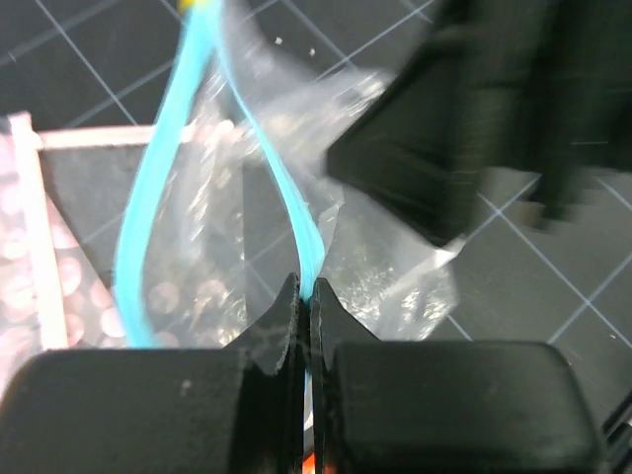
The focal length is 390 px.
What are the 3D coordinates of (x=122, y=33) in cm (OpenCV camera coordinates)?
(-20.1, -21.3, 39.6)

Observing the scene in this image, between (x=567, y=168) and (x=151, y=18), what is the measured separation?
1.433ft

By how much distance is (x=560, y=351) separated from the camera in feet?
1.061

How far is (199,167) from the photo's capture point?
14.04 inches

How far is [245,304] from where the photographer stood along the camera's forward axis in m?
0.323

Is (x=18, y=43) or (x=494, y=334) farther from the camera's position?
(x=18, y=43)

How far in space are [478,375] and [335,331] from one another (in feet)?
0.195

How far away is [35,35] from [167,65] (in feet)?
0.464

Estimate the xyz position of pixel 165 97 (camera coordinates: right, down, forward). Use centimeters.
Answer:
(-14.8, -13.9, 37.7)

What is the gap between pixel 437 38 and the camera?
0.109 meters

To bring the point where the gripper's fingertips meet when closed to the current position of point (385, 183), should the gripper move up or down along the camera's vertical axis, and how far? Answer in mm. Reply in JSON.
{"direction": "up", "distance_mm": 40}

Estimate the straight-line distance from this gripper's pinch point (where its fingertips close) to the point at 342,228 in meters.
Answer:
0.196

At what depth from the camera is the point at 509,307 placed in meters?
0.332

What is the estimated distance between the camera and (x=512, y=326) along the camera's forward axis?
32.8cm

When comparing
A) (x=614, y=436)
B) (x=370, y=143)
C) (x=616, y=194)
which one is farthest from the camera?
(x=616, y=194)

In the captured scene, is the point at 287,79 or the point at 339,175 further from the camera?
the point at 287,79

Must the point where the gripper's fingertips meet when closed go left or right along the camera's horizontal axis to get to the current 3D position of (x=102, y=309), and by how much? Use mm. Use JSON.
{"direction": "left", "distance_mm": 163}

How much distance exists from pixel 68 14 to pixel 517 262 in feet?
1.674

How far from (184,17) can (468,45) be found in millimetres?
397

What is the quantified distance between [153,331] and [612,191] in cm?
43.5

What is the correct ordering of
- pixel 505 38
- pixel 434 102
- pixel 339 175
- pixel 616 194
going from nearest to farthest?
pixel 505 38
pixel 434 102
pixel 339 175
pixel 616 194

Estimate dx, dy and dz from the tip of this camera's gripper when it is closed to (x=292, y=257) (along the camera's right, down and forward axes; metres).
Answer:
(-0.017, -0.003, 0.186)

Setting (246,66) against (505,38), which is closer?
(505,38)

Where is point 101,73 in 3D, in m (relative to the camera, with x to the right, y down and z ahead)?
(-0.215, -0.165, 0.382)

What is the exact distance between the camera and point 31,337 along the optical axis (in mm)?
285

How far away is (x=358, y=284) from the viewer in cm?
32.0

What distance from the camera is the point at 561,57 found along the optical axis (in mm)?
104
